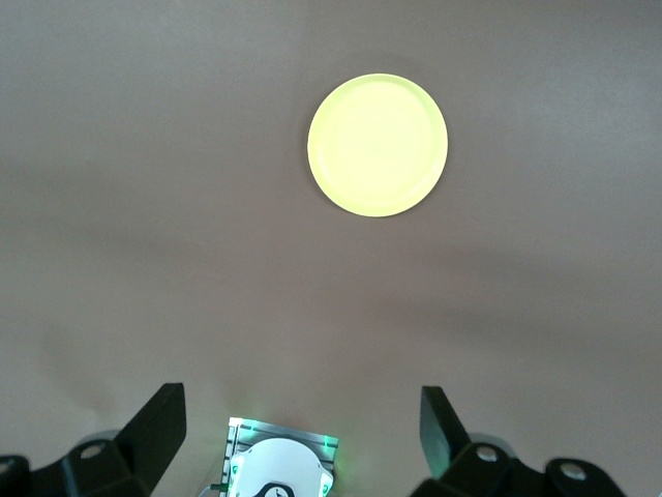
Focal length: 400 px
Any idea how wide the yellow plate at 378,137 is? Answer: Approximately 18.6 cm
